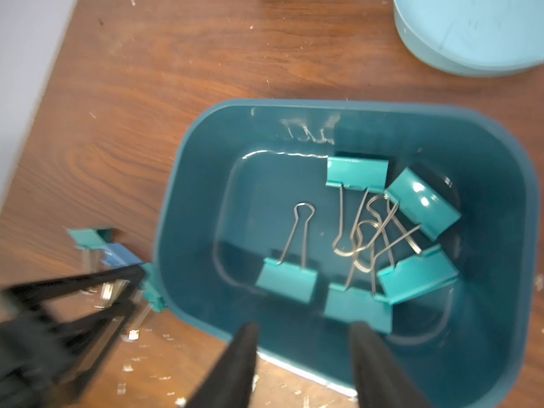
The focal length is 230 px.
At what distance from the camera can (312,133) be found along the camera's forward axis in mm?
191

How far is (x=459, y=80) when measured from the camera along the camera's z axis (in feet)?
0.620

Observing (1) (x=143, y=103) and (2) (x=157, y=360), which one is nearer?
(2) (x=157, y=360)

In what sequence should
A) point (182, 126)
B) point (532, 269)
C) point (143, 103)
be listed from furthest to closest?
point (143, 103) → point (182, 126) → point (532, 269)

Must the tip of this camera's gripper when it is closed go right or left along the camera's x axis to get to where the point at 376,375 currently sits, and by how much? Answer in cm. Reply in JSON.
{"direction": "right", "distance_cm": 1.8}

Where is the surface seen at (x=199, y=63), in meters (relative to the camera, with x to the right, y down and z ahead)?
(-0.095, -0.176, 0.316)

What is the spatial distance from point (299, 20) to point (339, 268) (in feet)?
0.860

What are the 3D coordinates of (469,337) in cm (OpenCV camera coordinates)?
(12.7, 8.0, 13.6)

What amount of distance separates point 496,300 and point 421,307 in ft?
0.181

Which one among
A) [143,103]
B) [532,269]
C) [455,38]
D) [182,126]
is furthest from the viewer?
[143,103]

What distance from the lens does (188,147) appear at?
21.0 cm

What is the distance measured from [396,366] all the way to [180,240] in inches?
7.66

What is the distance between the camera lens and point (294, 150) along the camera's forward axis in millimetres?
228

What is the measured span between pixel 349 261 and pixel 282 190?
9.0 centimetres

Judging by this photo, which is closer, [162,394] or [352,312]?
[352,312]

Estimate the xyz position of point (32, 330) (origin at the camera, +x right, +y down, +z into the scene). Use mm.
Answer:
(-143, 70, 150)

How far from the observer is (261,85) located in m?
0.270

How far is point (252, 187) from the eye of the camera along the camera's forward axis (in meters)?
0.245

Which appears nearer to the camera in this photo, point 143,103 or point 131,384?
point 131,384

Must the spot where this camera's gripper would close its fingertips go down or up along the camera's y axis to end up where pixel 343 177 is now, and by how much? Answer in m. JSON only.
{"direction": "up", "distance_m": 0.073}

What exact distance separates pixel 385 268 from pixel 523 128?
0.495 feet

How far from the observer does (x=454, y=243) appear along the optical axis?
168mm

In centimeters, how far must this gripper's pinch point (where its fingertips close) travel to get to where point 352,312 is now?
10.4

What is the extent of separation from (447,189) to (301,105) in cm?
13.3

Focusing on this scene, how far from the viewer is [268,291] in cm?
20.7

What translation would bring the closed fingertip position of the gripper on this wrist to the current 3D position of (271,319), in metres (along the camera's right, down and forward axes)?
(-0.008, 0.036, 0.090)

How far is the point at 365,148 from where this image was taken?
18.4cm
